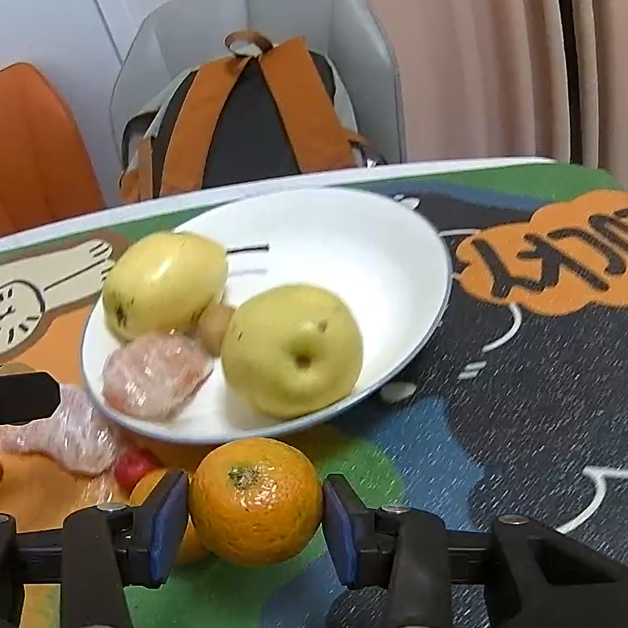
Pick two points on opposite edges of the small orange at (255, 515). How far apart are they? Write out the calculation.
Actual span: about 3.3 cm
Edge pixels: (255, 438), (255, 565)
Span in pixels = 565 - 438 = 127 px
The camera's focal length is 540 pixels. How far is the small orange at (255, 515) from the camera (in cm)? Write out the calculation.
Depth = focal length * actual span / span in pixels = 540 * 3.3 / 127 = 14.0 cm
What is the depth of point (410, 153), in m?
1.46
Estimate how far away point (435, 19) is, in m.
1.18
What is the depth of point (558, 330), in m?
0.26
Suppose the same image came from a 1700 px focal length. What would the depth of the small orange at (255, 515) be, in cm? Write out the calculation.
Depth = focal length * actual span / span in pixels = 1700 * 3.3 / 127 = 44.2 cm
